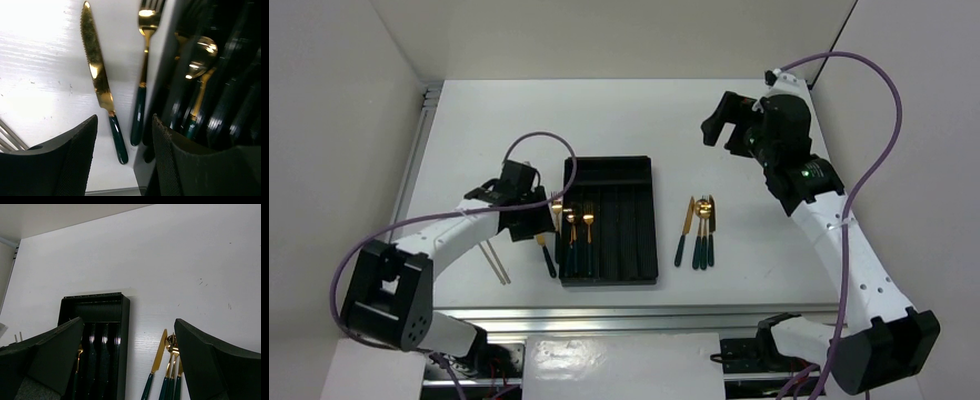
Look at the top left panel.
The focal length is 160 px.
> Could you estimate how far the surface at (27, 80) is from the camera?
0.151 meters.
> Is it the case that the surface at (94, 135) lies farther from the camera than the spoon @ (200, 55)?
No.
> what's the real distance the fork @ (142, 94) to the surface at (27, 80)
0.116 meters.
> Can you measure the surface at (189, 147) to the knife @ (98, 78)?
0.117 meters.
